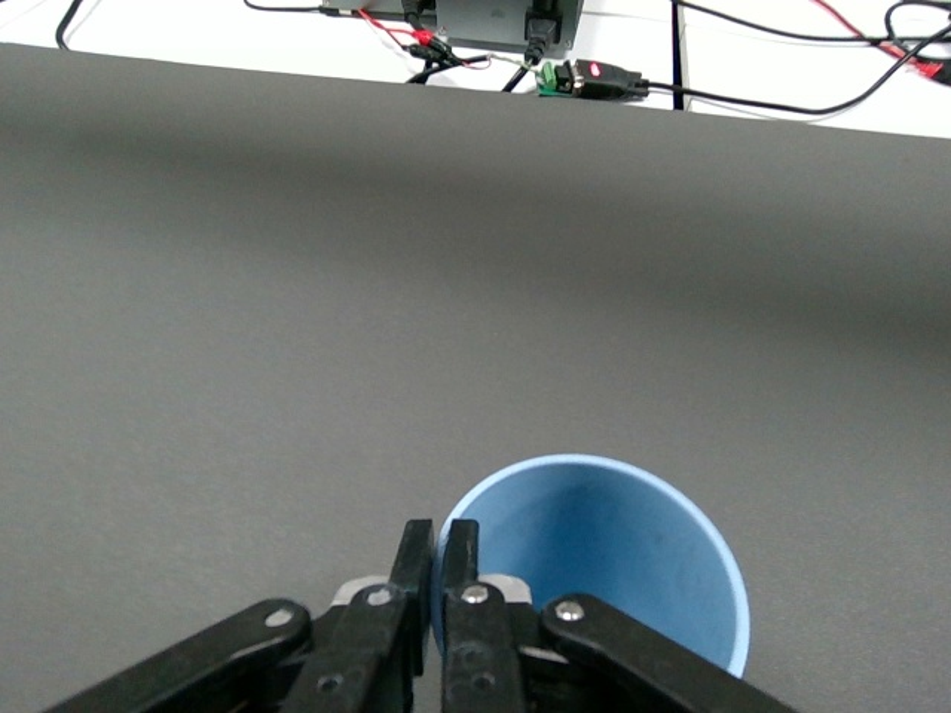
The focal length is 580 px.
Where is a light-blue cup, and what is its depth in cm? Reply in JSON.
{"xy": [596, 526], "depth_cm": 17.9}
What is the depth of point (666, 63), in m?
0.490
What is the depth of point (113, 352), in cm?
31.4
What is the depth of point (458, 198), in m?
0.381
